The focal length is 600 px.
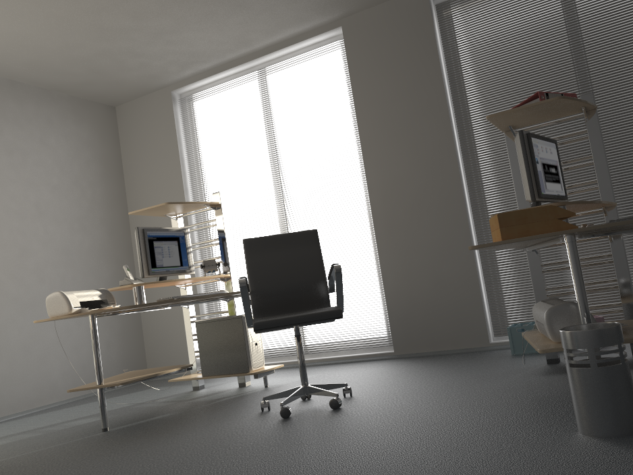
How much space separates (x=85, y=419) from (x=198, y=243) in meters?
1.57

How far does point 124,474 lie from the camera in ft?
8.35

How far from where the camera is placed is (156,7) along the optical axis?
15.2ft

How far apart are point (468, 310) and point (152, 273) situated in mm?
2447

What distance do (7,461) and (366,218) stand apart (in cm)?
329

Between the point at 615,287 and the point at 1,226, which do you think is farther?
the point at 1,226

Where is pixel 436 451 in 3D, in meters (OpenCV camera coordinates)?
(0.44, 0.78, 2.19)

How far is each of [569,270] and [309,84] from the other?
2.77m

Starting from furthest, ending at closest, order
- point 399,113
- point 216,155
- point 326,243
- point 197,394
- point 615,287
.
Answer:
1. point 216,155
2. point 326,243
3. point 399,113
4. point 197,394
5. point 615,287

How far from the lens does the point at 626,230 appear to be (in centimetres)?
271

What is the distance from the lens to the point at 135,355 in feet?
20.4

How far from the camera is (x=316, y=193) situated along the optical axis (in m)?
5.59

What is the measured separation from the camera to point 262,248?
3793mm

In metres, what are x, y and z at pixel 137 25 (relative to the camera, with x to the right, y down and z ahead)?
(-1.45, -1.72, 4.85)

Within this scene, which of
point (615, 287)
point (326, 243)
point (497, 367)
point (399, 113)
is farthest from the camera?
point (326, 243)

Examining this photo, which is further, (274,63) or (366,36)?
(274,63)

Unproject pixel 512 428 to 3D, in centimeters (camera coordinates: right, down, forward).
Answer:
(77, 75, 234)

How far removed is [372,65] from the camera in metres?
5.14

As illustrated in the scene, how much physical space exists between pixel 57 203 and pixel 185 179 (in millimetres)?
1239

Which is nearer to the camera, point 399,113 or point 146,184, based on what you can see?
point 399,113

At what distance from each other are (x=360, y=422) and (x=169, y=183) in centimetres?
405

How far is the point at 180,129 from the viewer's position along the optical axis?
624 cm

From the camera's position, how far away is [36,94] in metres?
5.72
